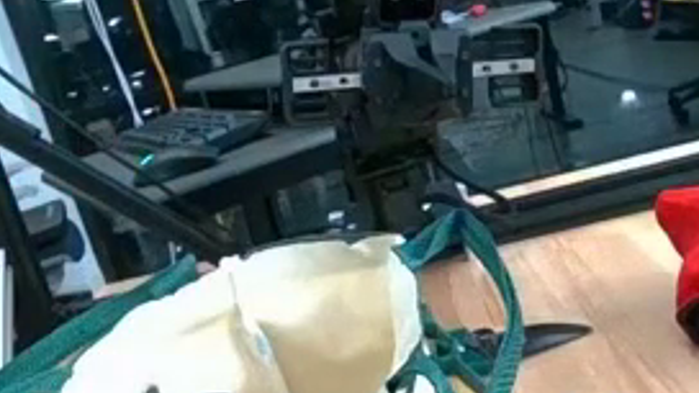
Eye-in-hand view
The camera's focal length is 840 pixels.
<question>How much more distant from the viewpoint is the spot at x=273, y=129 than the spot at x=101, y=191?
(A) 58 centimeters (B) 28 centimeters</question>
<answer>(A) 58 centimeters</answer>
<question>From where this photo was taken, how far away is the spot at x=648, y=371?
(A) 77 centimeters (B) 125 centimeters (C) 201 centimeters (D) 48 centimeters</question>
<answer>(D) 48 centimeters</answer>
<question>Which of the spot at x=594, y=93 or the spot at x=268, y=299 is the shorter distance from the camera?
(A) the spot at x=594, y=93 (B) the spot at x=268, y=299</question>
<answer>(B) the spot at x=268, y=299</answer>
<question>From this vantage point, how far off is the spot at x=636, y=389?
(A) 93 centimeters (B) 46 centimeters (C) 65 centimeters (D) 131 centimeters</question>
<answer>(B) 46 centimeters</answer>
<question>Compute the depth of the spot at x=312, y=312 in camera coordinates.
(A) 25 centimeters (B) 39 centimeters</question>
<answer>(B) 39 centimeters</answer>
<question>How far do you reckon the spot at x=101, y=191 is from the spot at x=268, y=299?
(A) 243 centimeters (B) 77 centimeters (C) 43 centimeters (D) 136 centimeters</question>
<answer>(C) 43 centimeters</answer>
